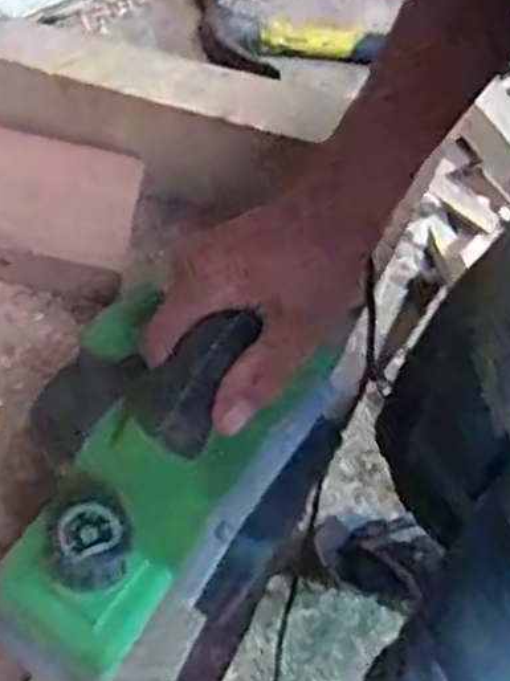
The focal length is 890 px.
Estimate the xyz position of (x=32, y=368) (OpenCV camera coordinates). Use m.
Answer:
(-0.147, 0.018, 0.579)

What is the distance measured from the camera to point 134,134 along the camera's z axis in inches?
24.77

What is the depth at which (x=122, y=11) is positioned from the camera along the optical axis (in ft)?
2.559

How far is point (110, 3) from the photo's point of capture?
0.777 metres

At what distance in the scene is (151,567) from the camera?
462mm

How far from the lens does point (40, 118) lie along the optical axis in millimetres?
616

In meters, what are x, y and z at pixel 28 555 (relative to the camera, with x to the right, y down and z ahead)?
(-0.116, 0.108, 0.457)

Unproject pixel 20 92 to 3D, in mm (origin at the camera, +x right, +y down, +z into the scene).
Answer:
(-165, -174, 598)

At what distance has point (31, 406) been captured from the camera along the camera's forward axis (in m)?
0.566

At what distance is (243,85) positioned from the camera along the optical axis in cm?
62.9

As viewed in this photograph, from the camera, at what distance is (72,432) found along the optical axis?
566 mm

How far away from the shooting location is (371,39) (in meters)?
0.795

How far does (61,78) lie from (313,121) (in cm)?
17.8
